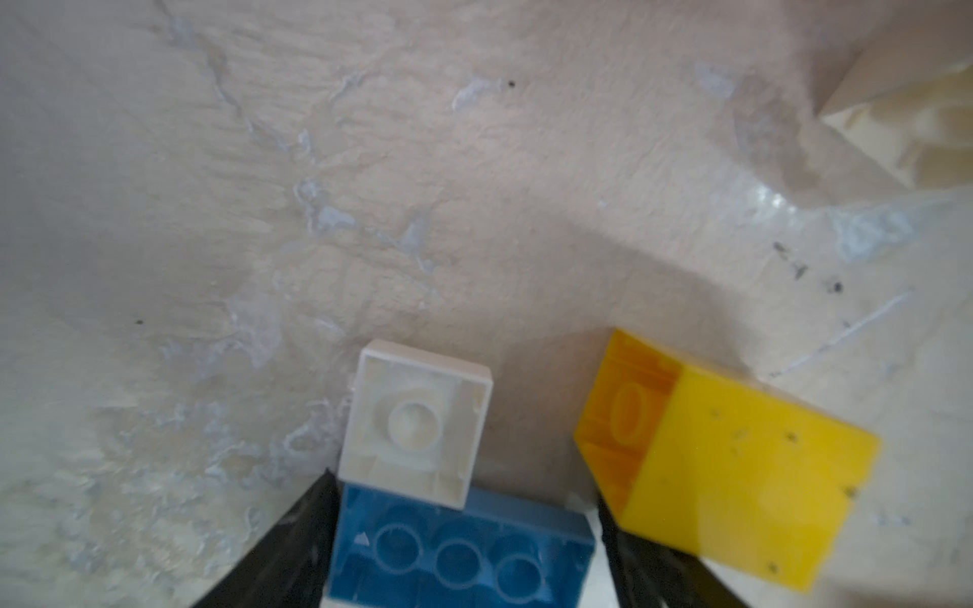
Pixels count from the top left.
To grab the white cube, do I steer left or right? Left.
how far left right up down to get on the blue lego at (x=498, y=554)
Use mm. 8 millimetres right, then 4 millimetres down.
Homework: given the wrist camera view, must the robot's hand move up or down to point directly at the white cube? Up.
